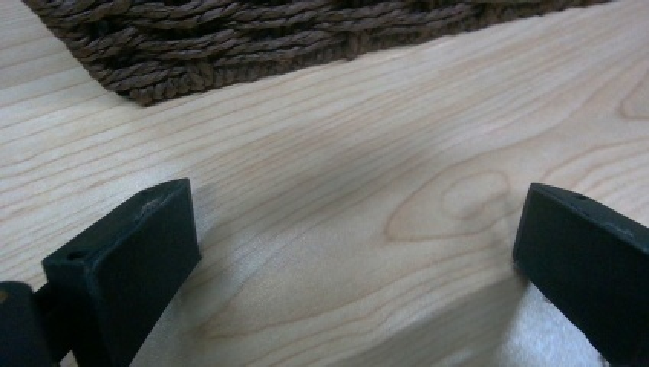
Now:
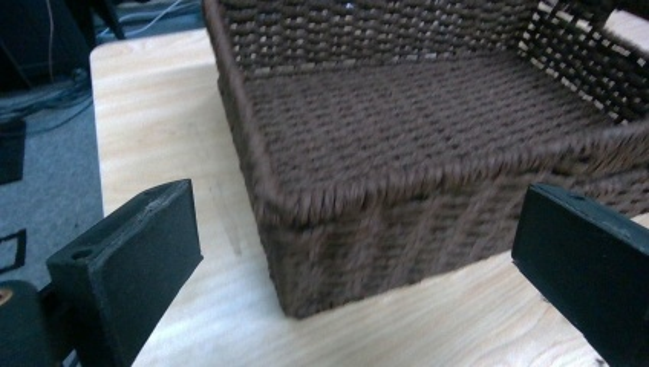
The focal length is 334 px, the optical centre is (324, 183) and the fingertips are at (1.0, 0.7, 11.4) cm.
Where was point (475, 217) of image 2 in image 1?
out of view
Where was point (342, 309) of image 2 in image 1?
[220, 92]
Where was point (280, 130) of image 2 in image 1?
out of view
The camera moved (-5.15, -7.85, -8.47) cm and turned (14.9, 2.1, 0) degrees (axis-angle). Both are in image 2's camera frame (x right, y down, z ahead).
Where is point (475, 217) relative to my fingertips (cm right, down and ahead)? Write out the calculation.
Match in image 1: out of view, so can't triangulate
Depth: about 16.7 cm
Right of the camera = (x - centre x) * depth / focal length = (475 - 324) * 16.7 / 334 = 7.5 cm
Down from the camera = (y - centre y) * depth / focal length = (217 - 183) * 16.7 / 334 = 1.7 cm
From the fingertips = (right, down, depth) - fingertips = (7.5, 1.7, 16.7) - (1.0, 0.7, 11.4) = (6.5, 1.0, 5.3) cm
Between the fingers? no
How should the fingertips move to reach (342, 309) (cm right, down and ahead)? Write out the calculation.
Match in image 1: (220, 92)
Lens distortion: small
Without the rotation = (220, 92) rotated by (-14.9, -2.1, 0) degrees = (210, 180)
Shift in x = 210 - 342 = -132 px
Pixels from centre = 210 - 324 = -114 px
Depth = (focal length * move right - pixels from centre * move ahead) / shift = (334 * (-5.15) - (-114) * (-8.47)) / (-132) = (-1720.1 - 965.58) / (-132) = -2685.68 / (-132) = 20.3 cm
Right of the camera = (x - centre x) * depth / focal length = (342 - 324) * 20.3 / 334 = 1.1 cm
Down from the camera = (y - centre y) * depth / focal length = (309 - 183) * 20.3 / 334 = 7.7 cm
From the fingertips = (right, down, depth) - fingertips = (1.1, 7.7, 20.3) - (1.0, 0.7, 11.4) = (0.1, 7.0, 8.9) cm
Between the fingers? no
